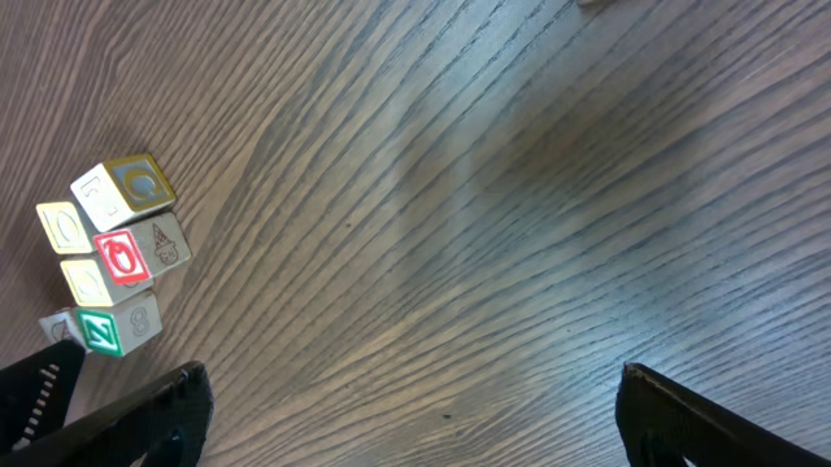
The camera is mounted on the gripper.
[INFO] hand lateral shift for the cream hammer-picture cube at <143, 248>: 14.4cm to the left
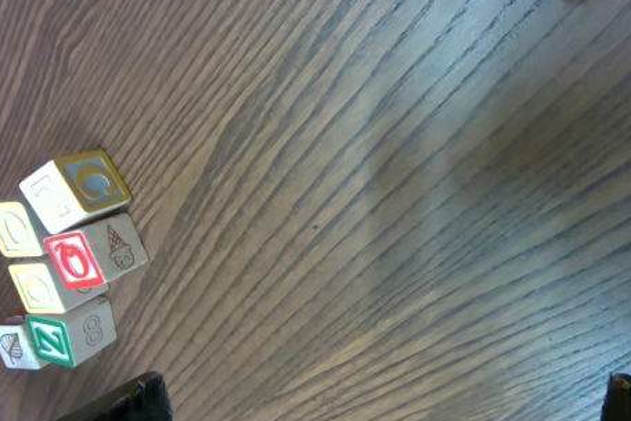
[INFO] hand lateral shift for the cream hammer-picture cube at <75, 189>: 14.8cm to the left
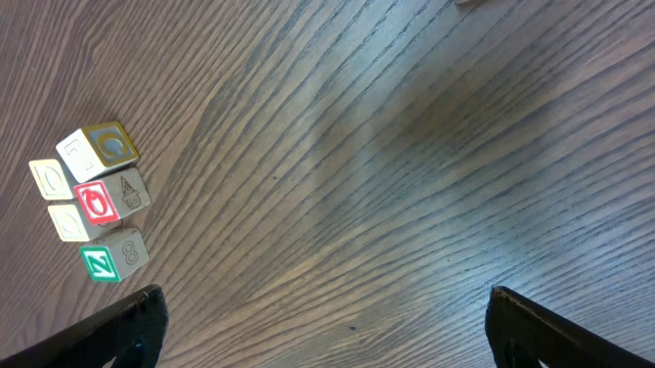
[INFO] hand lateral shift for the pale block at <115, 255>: 15.9cm to the left
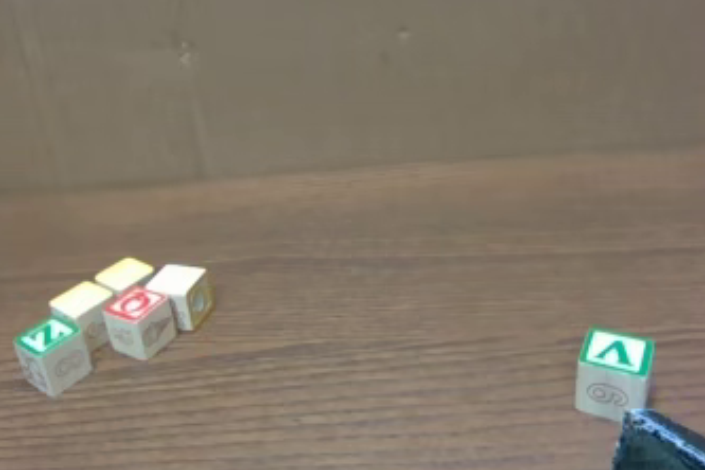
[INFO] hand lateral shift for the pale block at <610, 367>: 15.1cm to the right
